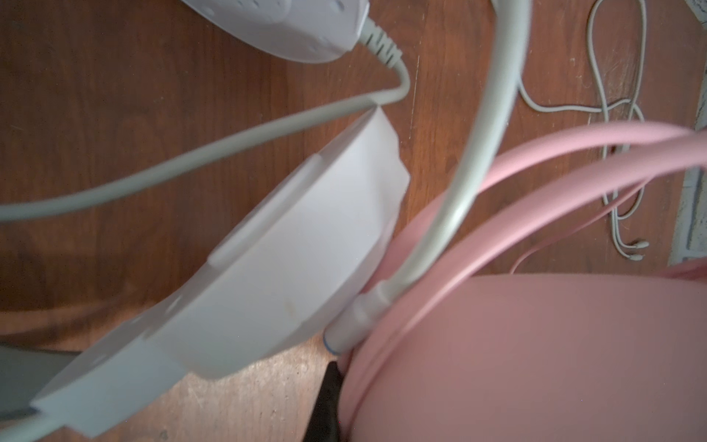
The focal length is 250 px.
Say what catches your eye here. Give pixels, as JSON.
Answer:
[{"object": "pink headband", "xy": [516, 364]}, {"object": "white earcup", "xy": [286, 249]}]

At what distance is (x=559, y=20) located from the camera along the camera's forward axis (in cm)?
23.3

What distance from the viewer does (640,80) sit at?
0.308 m

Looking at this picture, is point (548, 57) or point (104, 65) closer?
point (104, 65)

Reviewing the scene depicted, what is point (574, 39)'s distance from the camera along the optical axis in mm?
247

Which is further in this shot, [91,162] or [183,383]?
[183,383]

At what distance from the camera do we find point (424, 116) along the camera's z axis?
7.04 inches

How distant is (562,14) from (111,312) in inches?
15.87

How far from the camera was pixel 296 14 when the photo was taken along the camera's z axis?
3.28 inches

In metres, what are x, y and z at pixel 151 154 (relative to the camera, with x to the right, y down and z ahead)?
(-0.091, -0.033, 0.115)

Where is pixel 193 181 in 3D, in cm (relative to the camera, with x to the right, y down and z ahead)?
(-7.6, -2.3, 12.3)

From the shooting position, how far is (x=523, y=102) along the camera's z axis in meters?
0.224

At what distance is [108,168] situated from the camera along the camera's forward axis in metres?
0.109

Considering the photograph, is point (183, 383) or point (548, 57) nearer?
point (183, 383)

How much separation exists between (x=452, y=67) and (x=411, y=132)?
0.195ft

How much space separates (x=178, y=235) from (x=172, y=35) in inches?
3.40

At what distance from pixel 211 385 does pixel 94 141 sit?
12.5cm

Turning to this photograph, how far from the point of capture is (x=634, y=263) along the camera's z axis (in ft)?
1.227
